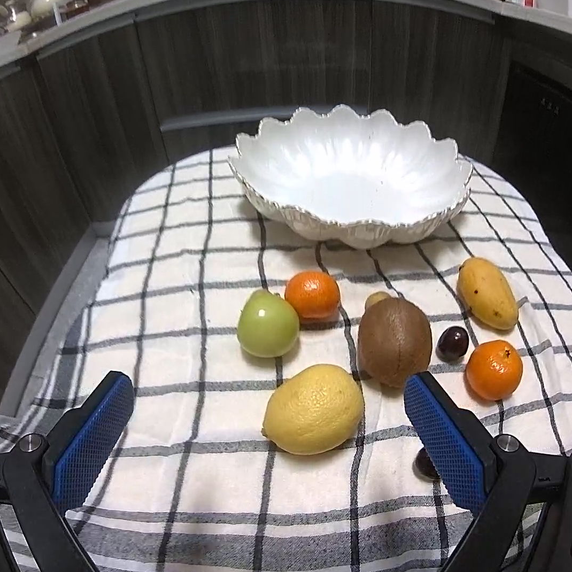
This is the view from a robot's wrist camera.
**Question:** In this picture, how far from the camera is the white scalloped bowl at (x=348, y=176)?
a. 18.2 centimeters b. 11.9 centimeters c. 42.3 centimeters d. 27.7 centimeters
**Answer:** c

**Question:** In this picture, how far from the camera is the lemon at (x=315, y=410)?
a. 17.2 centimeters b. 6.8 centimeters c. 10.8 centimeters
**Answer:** a

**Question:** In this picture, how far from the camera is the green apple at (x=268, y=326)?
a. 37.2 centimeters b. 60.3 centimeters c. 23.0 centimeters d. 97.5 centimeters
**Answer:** c

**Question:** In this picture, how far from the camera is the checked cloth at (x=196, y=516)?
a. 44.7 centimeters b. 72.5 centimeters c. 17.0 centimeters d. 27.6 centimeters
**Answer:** c

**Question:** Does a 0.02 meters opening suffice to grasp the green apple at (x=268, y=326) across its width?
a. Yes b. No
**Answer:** b

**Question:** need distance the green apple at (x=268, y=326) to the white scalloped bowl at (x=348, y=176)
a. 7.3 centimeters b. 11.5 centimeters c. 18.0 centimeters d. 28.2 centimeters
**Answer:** d

